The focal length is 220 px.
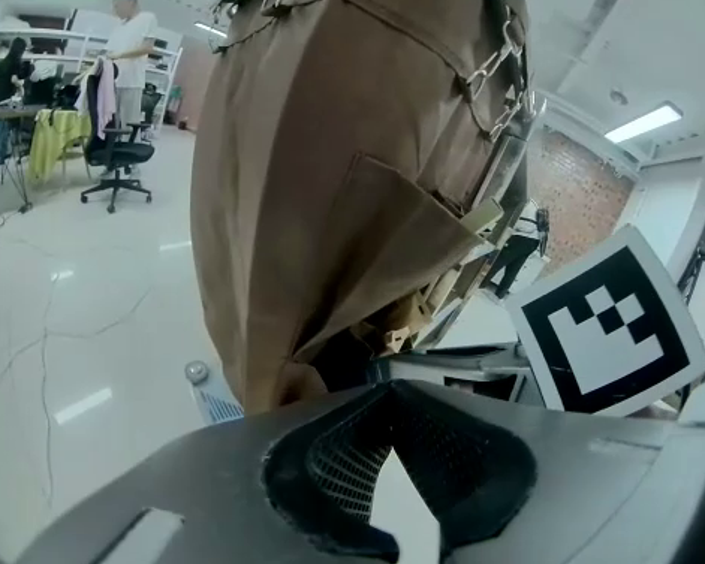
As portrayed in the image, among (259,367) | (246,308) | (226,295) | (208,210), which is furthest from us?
(226,295)

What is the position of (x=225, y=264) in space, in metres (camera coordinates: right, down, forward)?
(-0.198, -0.025, 0.332)

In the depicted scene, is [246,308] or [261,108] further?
[246,308]

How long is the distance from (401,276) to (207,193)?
299 mm

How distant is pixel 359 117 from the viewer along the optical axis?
10.6 centimetres

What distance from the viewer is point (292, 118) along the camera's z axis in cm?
9.9

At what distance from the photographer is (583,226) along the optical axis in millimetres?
2102

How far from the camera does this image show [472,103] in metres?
0.132

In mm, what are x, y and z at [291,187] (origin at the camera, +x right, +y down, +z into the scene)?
(-36, -53, 121)

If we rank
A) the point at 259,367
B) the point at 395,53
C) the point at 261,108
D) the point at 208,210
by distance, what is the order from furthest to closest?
the point at 208,210 > the point at 259,367 > the point at 261,108 > the point at 395,53

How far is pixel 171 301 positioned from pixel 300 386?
1.006m

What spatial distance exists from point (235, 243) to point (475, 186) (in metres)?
0.339

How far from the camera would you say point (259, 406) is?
266mm

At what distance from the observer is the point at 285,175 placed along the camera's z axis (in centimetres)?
11.5

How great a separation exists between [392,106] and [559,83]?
10.900 ft

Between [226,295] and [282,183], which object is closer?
[282,183]

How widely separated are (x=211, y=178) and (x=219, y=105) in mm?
95

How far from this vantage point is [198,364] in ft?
2.104

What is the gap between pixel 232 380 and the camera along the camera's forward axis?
1.906ft

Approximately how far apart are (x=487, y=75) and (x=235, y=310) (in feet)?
1.478

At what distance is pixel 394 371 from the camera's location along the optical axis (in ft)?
0.595

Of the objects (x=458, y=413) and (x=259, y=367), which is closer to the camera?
(x=458, y=413)

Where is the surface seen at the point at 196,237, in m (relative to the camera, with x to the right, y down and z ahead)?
(-0.285, -0.076, 0.371)
